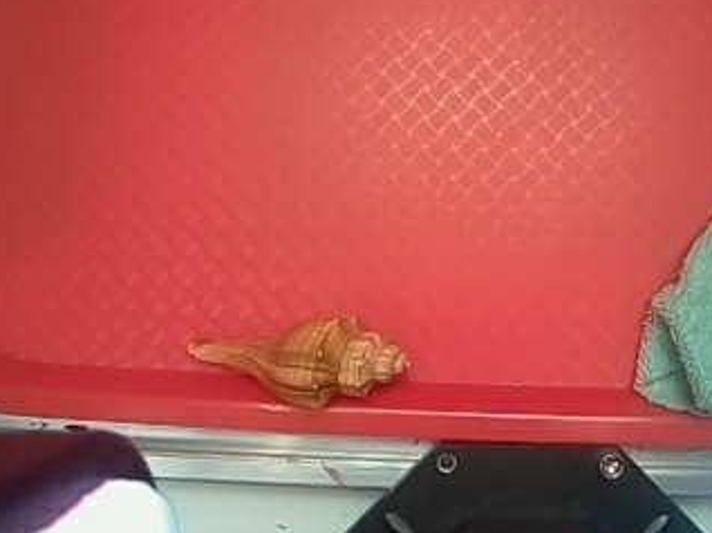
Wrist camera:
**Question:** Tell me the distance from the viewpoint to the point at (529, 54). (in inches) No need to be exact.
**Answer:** 12

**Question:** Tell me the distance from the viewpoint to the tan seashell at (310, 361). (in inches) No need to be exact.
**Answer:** 11

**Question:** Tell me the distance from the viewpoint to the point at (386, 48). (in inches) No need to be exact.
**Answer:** 12

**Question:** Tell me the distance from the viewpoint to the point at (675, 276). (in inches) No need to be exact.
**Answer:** 11

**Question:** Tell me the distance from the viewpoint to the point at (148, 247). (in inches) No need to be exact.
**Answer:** 12

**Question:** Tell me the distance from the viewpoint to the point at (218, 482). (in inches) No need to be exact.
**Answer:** 12

